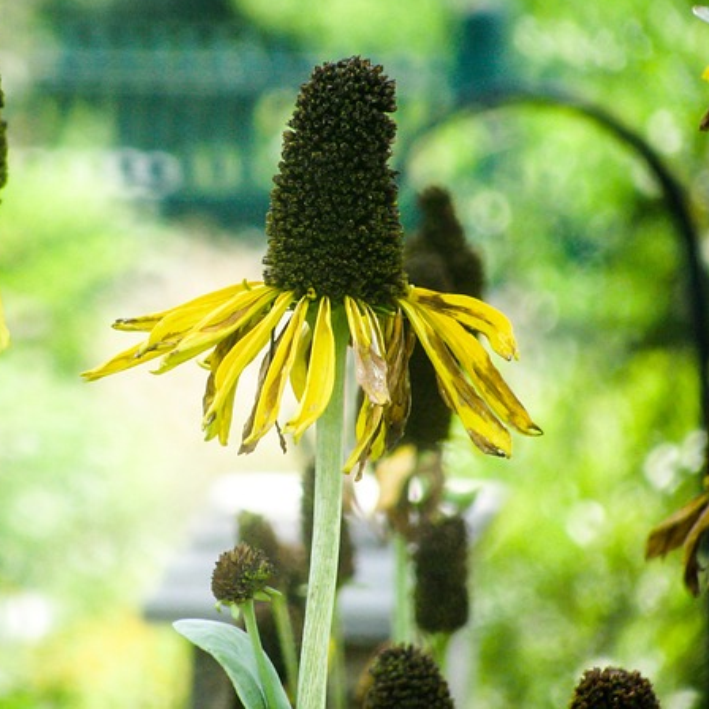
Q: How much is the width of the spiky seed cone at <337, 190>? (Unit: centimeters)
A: 2.5 centimeters.
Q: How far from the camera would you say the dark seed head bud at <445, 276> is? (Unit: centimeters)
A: 52.5 centimeters.
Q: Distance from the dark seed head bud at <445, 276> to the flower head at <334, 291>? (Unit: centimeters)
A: 9.2 centimeters.
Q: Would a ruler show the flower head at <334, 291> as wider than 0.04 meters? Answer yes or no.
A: Yes.
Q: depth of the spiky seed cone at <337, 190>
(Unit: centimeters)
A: 44.3 centimeters.
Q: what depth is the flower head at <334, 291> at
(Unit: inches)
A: 17.3 inches.
